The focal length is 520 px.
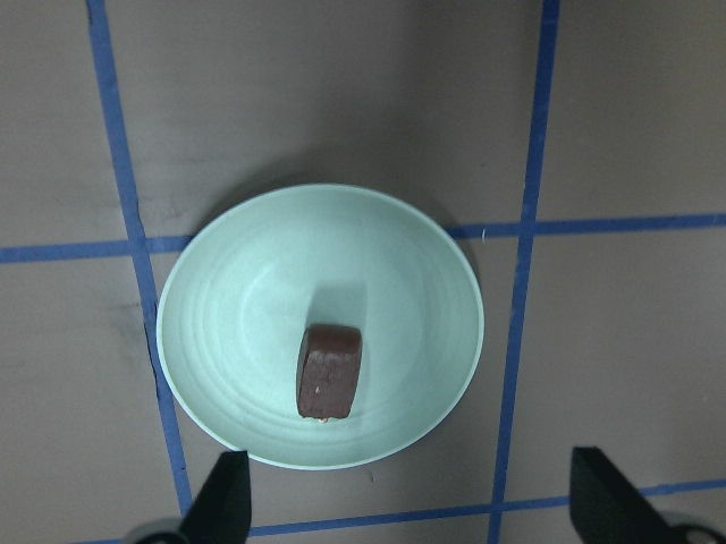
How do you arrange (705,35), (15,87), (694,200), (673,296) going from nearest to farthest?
(15,87) < (705,35) < (694,200) < (673,296)

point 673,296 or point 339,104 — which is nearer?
point 339,104

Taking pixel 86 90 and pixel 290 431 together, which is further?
pixel 290 431

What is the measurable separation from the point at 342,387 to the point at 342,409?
0.02 metres

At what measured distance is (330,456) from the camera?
0.36 meters

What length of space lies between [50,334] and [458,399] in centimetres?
26.4

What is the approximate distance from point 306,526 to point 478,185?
293 millimetres

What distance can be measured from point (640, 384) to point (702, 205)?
0.457ft

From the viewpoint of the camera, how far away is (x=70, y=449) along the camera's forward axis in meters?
0.36

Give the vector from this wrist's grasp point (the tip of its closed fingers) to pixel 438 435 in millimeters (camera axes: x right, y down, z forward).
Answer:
(41, 65, 232)

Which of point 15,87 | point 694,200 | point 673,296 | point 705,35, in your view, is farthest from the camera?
point 673,296

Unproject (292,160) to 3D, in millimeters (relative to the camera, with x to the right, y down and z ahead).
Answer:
(-44, -64, 305)

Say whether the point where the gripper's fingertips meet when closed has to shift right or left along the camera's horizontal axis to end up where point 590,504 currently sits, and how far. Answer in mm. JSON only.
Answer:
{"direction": "right", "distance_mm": 44}

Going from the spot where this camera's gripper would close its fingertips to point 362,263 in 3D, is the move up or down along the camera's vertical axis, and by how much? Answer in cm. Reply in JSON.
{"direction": "up", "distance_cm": 6.3}

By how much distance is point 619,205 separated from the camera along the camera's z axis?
0.34m

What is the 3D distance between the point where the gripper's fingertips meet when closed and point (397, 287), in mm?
184

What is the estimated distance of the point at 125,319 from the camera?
33.1 centimetres

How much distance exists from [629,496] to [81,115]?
0.30m

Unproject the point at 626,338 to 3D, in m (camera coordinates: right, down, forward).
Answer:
(0.186, 0.048, 0.377)

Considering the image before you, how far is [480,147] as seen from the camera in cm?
31.4

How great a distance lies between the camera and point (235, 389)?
350mm

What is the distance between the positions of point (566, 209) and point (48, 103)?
30.7cm

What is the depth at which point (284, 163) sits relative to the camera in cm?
30.5

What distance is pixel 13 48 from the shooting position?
269mm

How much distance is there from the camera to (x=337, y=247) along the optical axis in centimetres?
32.4

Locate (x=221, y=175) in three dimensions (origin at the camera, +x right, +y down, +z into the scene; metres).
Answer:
(-0.085, -0.056, 0.304)

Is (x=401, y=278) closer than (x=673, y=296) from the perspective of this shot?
Yes
